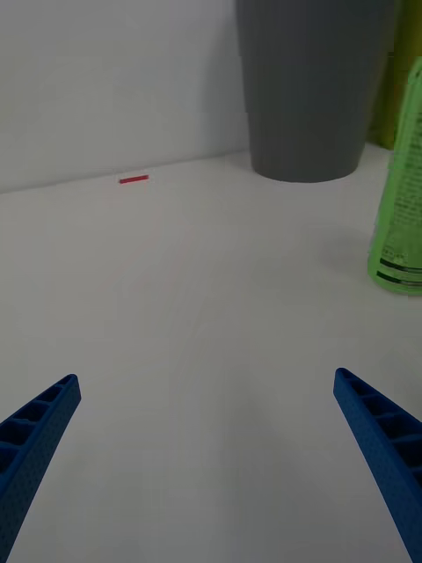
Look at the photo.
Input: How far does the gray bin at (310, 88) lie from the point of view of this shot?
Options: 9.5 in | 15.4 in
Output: 15.4 in
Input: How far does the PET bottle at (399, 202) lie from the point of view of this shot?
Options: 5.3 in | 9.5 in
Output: 9.5 in
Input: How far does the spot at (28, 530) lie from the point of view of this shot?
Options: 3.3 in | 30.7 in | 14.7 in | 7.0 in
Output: 7.0 in
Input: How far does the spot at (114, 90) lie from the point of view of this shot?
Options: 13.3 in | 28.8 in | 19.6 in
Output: 19.6 in
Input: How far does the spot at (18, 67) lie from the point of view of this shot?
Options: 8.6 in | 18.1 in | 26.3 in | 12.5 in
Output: 18.1 in
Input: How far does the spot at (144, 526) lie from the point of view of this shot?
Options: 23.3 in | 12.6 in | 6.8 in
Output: 6.8 in
